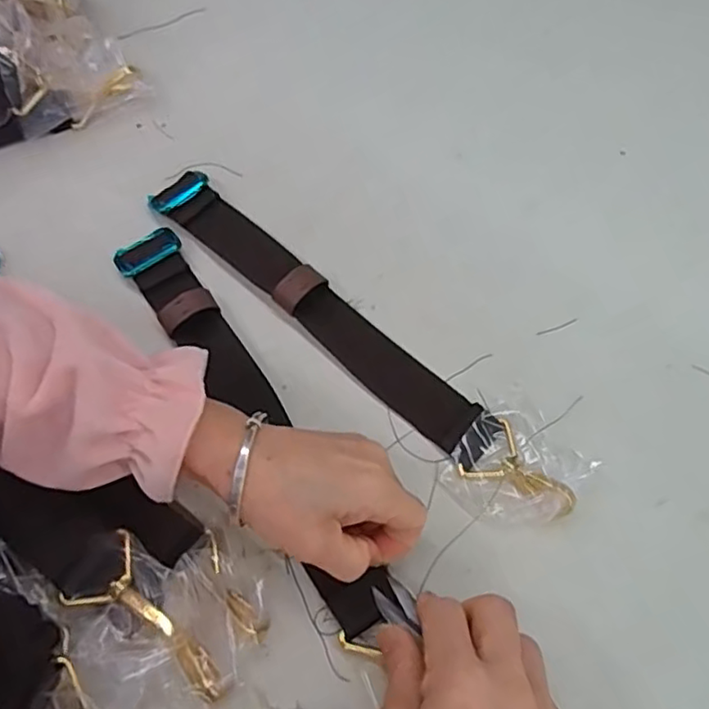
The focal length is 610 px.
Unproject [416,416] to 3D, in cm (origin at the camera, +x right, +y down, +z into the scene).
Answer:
(3.7, 3.7, 36.5)

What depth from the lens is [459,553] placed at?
33.0 cm

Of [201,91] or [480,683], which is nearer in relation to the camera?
[480,683]

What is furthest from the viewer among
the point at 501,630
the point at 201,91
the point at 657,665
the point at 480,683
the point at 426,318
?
the point at 201,91

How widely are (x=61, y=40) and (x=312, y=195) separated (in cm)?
22.7

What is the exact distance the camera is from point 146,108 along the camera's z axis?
0.475 meters

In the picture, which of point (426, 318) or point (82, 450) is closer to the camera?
point (82, 450)

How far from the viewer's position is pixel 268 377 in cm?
38.2

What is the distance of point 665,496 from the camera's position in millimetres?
341

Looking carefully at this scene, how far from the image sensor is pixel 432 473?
35.1 cm

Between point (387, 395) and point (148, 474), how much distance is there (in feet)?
0.500

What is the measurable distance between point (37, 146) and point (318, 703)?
0.433 m

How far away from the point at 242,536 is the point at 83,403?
0.122 meters

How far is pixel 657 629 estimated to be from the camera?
0.307m

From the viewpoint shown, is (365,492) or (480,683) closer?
(480,683)

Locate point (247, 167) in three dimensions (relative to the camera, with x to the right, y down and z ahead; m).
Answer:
(-0.078, -0.138, 0.453)

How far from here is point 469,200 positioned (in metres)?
0.437

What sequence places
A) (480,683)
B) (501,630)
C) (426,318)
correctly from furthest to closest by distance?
(426,318), (501,630), (480,683)

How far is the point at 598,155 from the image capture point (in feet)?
1.470

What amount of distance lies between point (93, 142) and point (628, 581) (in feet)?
1.538

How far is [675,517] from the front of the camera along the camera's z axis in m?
0.336

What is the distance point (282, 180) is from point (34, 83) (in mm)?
190

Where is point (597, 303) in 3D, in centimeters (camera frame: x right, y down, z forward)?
(15.8, -3.3, 39.5)
